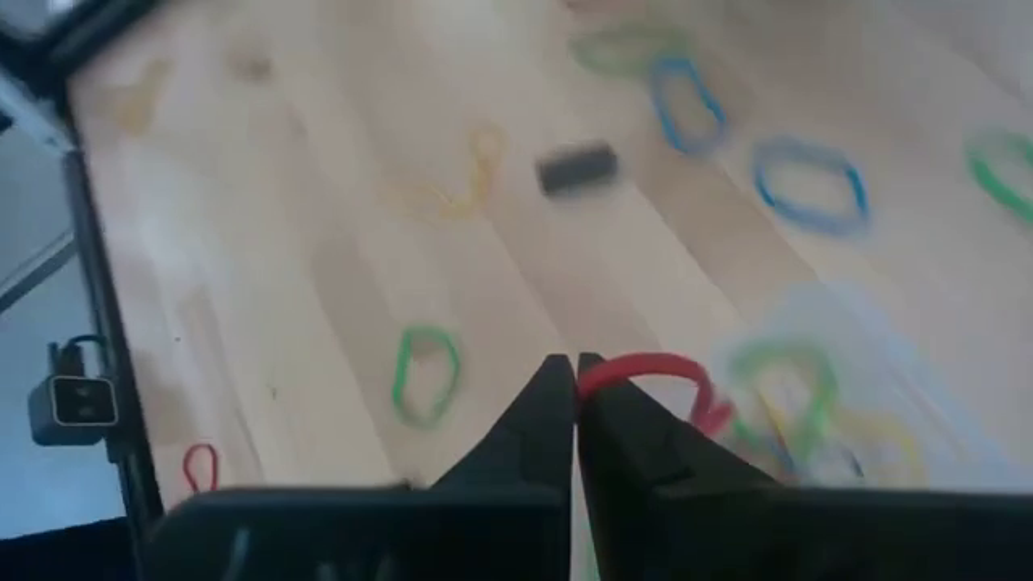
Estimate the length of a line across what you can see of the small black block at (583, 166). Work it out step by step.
Actual size ≈ 5.3 cm
Opposite edges: (539, 180), (616, 156)
Size in the image = √((616 − 539)² + (180 − 156)²) = 81 px
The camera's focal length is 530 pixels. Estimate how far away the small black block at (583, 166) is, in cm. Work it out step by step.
Depth = focal length × actual size / size in the image = 530 × 5.3 / 81 = 34.7 cm
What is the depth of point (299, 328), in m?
0.398
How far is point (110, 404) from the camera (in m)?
0.413
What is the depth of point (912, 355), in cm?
26.9
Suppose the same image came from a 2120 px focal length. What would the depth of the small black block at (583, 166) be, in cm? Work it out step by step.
Depth = focal length × actual size / size in the image = 2120 × 5.3 / 81 = 138.7 cm
